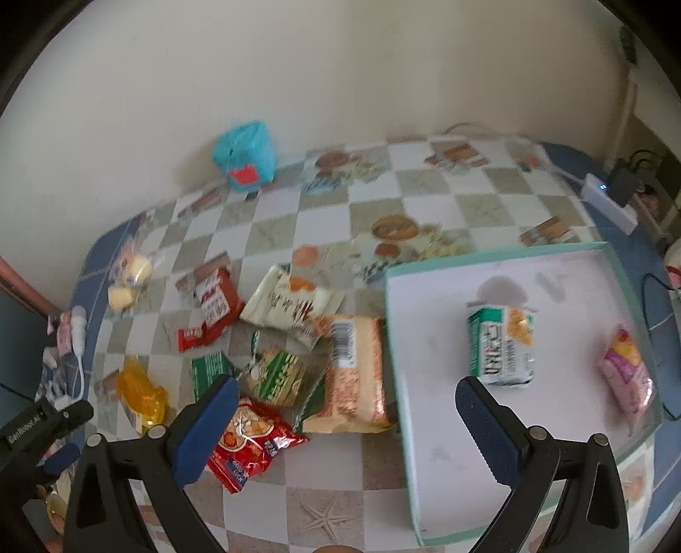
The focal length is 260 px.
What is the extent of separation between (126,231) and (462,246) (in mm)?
661

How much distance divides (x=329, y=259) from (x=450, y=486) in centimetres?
24.6

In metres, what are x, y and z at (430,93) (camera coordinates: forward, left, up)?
(0.297, -0.132, 0.320)

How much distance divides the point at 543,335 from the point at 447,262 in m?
0.119

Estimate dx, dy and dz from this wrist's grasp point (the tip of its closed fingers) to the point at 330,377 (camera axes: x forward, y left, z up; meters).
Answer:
(0.051, 0.012, -0.018)

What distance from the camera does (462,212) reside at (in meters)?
0.275

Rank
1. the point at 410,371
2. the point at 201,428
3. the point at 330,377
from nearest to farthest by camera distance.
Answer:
1. the point at 201,428
2. the point at 330,377
3. the point at 410,371

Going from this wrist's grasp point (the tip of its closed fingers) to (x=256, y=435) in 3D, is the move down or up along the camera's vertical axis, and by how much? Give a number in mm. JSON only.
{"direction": "down", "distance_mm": 63}

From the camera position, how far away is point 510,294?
21.9cm

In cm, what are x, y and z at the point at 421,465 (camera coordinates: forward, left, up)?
(17.0, -5.9, -12.9)

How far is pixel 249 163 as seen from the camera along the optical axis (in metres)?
0.322

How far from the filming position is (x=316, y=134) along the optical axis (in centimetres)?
36.4

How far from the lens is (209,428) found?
7.5cm

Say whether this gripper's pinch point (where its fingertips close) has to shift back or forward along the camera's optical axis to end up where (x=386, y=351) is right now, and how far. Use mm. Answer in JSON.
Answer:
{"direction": "forward", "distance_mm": 68}

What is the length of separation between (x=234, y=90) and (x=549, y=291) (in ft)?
1.626

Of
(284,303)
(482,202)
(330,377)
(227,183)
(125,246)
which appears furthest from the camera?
(227,183)

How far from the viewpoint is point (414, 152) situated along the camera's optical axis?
0.339m

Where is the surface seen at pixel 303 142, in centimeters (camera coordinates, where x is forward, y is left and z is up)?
(37.5, 7.0, 26.3)

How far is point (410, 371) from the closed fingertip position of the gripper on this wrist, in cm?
9.6

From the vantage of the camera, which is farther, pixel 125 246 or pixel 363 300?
pixel 125 246

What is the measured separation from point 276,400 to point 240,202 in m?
0.306

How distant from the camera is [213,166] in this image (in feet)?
1.290

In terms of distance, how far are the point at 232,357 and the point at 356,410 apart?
14.6 cm

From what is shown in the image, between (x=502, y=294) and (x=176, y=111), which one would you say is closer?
(x=502, y=294)

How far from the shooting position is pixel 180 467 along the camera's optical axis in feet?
0.177

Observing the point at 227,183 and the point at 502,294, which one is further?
the point at 227,183

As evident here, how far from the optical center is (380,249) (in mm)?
270
